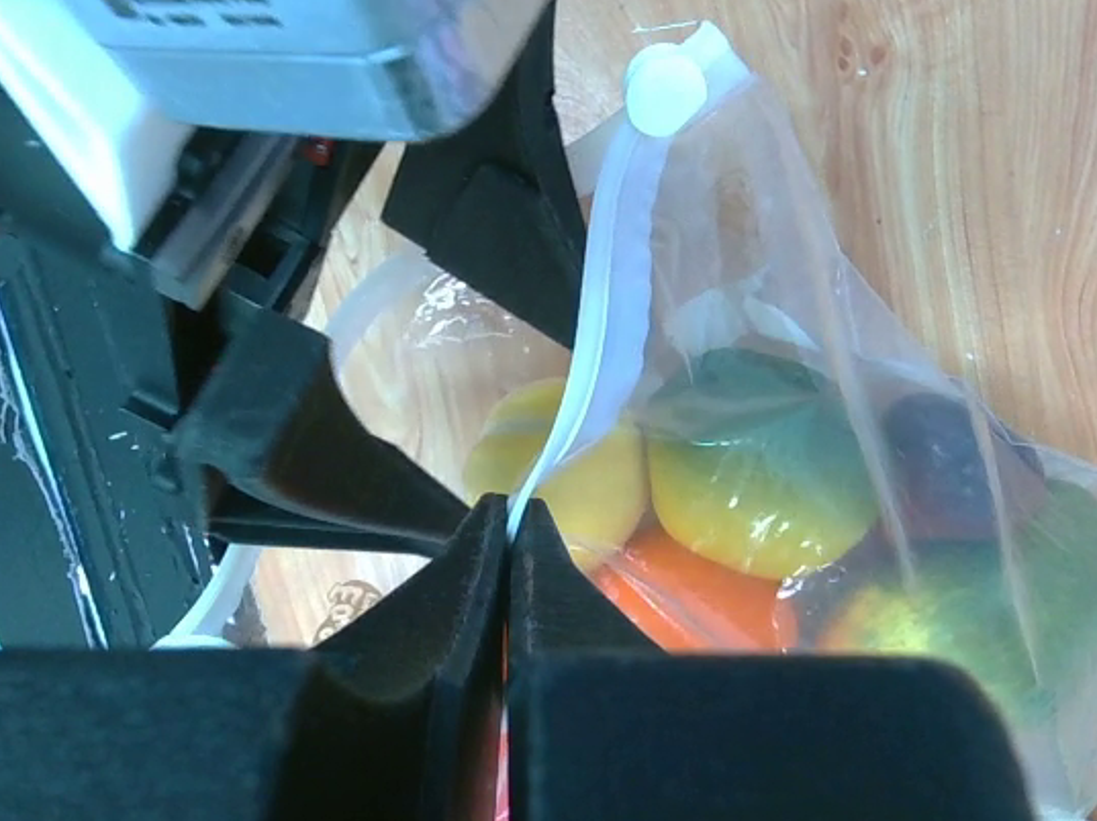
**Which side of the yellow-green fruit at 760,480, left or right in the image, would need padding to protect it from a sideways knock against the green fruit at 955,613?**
Right

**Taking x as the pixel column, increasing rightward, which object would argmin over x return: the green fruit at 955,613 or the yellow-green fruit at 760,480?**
The yellow-green fruit

